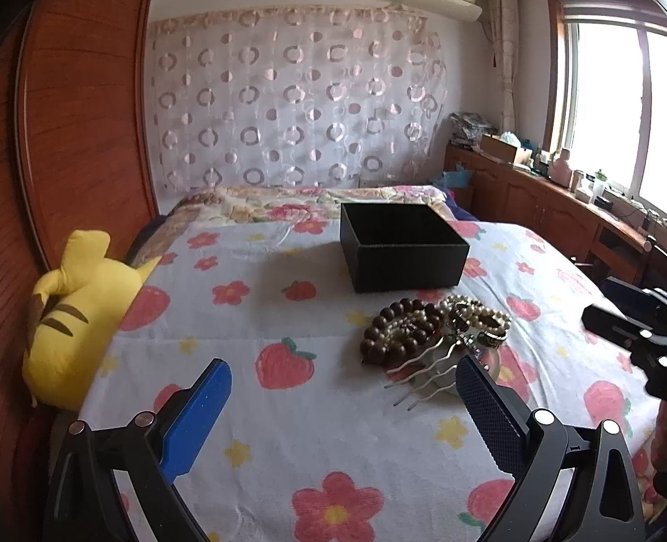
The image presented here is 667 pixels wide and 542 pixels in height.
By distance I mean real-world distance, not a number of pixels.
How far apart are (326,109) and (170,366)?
2.076 meters

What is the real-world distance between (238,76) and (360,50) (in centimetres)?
90.0

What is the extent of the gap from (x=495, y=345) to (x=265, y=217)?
1031 mm

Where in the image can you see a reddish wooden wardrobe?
(71,109)

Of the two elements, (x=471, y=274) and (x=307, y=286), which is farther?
(x=471, y=274)

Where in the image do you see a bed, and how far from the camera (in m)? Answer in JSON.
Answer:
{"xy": [298, 425], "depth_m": 0.172}

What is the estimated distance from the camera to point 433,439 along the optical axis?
16.0 centimetres

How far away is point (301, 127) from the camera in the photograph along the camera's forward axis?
1879 mm

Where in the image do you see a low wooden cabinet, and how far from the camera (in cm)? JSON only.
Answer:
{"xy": [548, 203], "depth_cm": 118.1}

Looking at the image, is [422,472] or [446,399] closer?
[422,472]

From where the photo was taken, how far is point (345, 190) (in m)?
1.437

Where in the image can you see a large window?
(639, 109)

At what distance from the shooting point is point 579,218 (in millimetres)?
981

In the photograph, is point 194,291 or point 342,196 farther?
point 342,196

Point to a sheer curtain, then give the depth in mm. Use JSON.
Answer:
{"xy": [295, 95], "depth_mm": 1732}

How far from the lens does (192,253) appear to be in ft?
1.202

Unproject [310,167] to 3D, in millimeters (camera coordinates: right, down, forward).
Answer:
(-182, -806, 2070)

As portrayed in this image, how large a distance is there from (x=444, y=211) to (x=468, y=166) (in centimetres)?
94.8

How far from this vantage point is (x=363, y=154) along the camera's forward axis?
6.802 feet

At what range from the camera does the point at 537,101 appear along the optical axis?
54.54 inches

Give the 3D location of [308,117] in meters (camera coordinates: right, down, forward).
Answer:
(-0.194, -1.141, 1.842)

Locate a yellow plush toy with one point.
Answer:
[75,313]

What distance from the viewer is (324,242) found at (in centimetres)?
39.4
